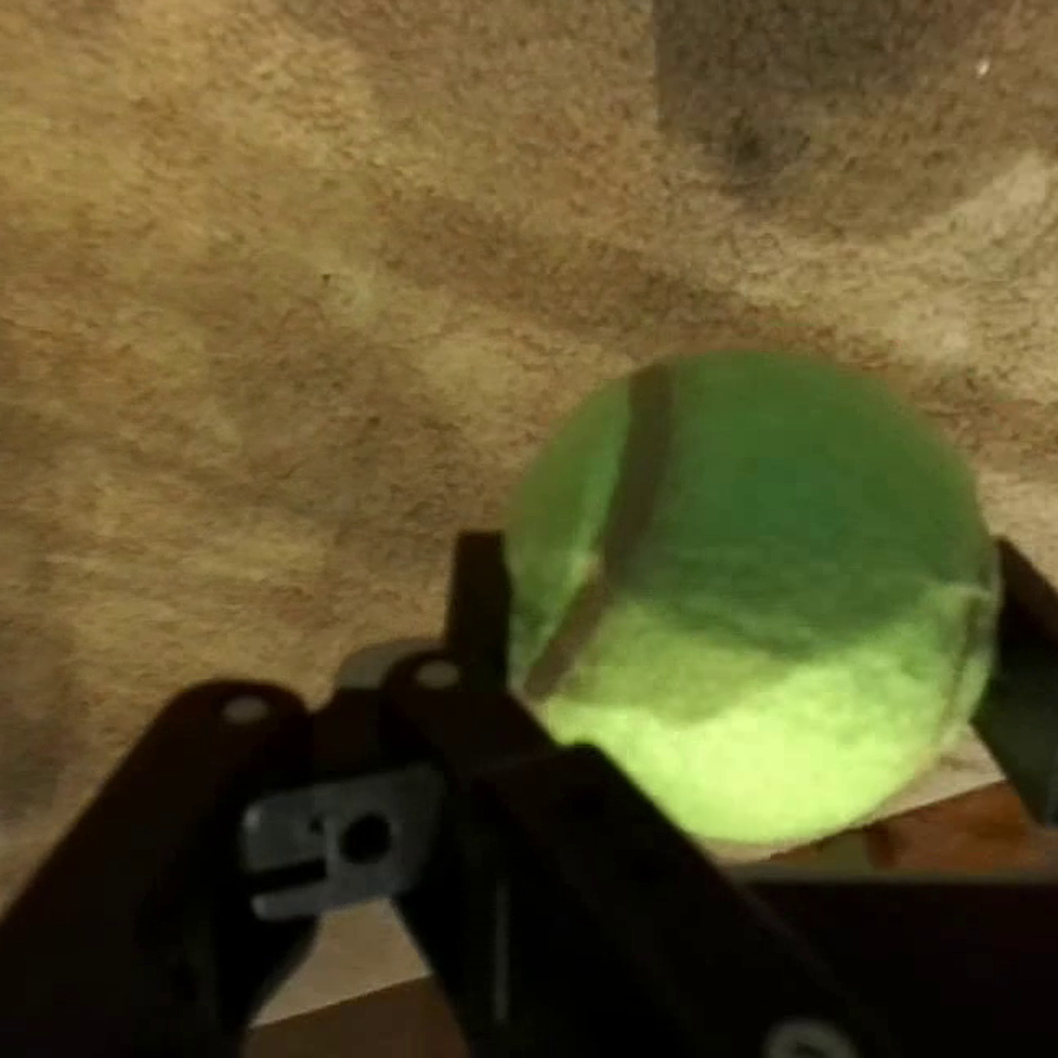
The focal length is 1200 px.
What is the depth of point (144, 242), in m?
0.256
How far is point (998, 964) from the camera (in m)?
0.087
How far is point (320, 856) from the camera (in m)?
0.116
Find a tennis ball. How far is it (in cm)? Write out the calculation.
Location: (773, 493)
Edge pixels: (549, 438), (959, 735)
Apparent size = √((959 - 549)² + (735 - 438)²) = 506 px
True size ≈ 5.9 cm
Depth = focal length × true size / apparent size = 1200 × 5.9 / 506 = 14.0 cm
